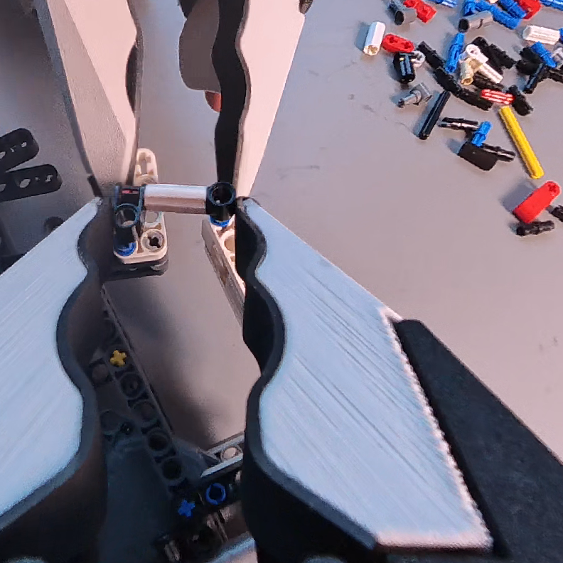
[INFO] sensor-to-surface at (166, 148) distance (cm): 24.3
[INFO] farther one between the surface at (129, 136) and the surface at (434, 104): surface at (434, 104)
[INFO] spatial distance the surface at (434, 104) to the surface at (166, 148) (cm): 13.6
[INFO] Euclidean the surface at (283, 539)–the surface at (490, 11) (cm): 32.1
[INFO] the surface at (237, 524) z distance from camera (cm): 14.7
[INFO] the surface at (490, 11) depth value (cm): 32.3
[INFO] range the surface at (129, 136) to the surface at (409, 90) (cm): 18.6
[INFO] camera-to-surface at (283, 539) distance (cm): 7.6
